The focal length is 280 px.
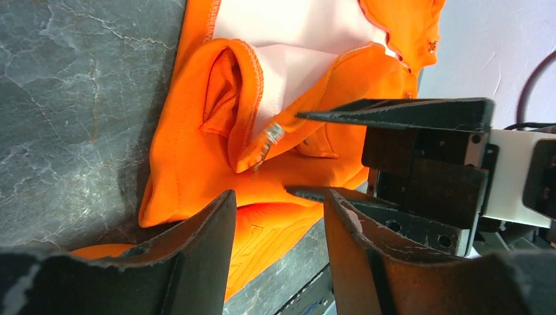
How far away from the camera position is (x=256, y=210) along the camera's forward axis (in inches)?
8.67

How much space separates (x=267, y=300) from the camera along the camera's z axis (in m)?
0.355

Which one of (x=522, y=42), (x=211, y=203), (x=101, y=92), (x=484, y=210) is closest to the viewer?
(x=211, y=203)

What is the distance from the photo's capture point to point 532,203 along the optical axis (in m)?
0.165

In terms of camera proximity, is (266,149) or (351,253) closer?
(351,253)

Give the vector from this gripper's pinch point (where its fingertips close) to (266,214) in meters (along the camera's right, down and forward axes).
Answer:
(-0.011, 0.026, 0.077)

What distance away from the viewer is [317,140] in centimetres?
28.5

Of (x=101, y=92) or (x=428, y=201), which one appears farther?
(x=428, y=201)

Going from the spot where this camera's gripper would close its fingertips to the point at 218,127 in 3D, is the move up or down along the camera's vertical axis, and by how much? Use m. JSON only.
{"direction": "up", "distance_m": 0.040}

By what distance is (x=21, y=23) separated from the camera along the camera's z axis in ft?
0.381

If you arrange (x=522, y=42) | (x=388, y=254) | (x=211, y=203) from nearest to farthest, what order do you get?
(x=388, y=254), (x=211, y=203), (x=522, y=42)

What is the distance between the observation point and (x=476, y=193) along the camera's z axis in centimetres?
18.0

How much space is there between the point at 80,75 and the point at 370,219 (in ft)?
0.485

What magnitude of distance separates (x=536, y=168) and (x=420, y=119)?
0.232ft

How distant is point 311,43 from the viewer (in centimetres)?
28.3

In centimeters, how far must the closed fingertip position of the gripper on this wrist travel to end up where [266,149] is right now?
6.2

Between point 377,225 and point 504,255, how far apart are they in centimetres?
6.2

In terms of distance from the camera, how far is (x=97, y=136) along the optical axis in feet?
0.491

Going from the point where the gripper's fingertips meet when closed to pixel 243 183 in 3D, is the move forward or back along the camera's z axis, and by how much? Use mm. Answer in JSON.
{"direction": "forward", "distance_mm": 61}

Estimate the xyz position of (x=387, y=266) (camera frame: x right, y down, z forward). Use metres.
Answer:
(0.022, 0.022, 0.058)

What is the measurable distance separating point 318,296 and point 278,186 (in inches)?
14.35

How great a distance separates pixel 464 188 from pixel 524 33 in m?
0.669

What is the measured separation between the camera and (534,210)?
0.165m

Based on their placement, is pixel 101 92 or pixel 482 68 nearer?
pixel 101 92

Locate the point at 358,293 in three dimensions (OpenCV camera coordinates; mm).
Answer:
(22, 39, 81)

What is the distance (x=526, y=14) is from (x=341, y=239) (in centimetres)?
80.2

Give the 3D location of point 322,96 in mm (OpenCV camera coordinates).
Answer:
(33, -50, 228)
